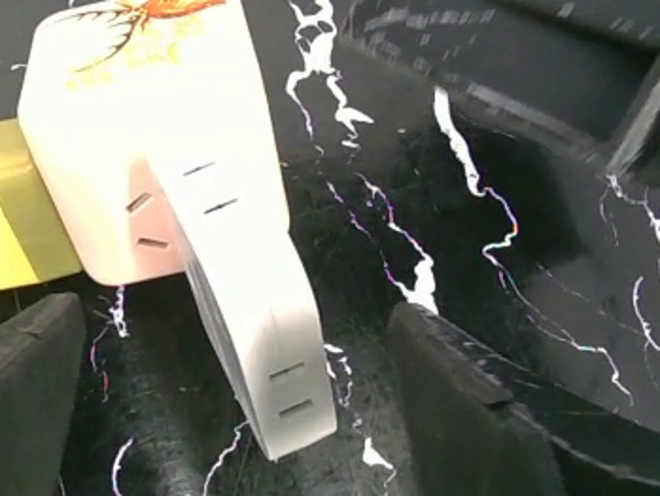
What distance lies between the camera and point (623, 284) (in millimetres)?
279

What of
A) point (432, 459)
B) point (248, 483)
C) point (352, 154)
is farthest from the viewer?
point (352, 154)

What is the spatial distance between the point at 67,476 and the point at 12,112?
0.115 metres

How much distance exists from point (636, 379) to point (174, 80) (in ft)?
0.641

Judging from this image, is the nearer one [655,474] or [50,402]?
[655,474]

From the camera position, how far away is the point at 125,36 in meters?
0.175

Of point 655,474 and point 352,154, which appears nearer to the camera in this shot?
point 655,474

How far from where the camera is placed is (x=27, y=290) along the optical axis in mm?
215

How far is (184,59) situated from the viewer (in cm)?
16.5

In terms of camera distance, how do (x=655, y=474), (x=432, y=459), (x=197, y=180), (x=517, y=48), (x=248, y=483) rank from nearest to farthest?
(x=655, y=474), (x=432, y=459), (x=197, y=180), (x=517, y=48), (x=248, y=483)

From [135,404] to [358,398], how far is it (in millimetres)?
70

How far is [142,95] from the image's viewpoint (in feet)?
0.527

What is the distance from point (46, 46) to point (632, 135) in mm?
134

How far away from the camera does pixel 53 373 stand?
12.4 cm

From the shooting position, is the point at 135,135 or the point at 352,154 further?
the point at 352,154

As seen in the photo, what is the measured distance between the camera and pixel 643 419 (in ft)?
0.874

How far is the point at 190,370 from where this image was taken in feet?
0.734

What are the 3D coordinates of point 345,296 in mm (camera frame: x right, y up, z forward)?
(4, -16, 245)

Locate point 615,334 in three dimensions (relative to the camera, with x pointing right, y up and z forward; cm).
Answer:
(10.0, -3.0, 27.2)

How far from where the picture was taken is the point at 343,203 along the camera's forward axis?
10.00 inches

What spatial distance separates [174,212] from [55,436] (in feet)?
0.150

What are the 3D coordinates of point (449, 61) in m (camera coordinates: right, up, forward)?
(0.026, 0.042, 0.169)

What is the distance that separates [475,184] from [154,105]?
0.144 metres
